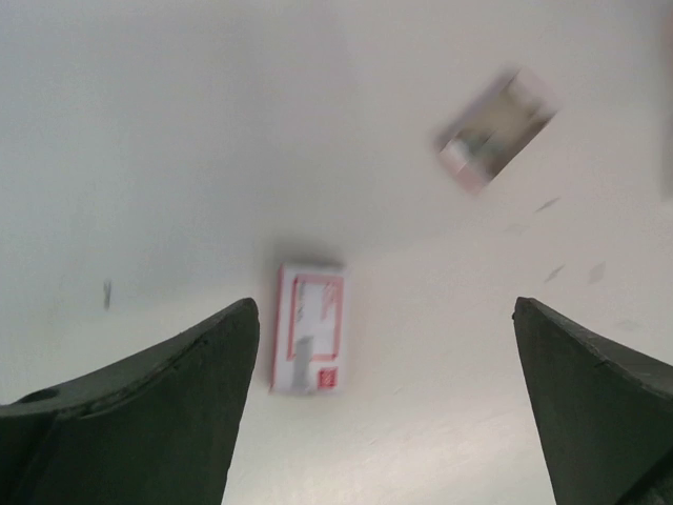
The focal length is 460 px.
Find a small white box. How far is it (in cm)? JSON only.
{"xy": [312, 288], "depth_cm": 24.2}
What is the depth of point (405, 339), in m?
0.270
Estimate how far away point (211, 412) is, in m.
0.110
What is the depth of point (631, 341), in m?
0.314
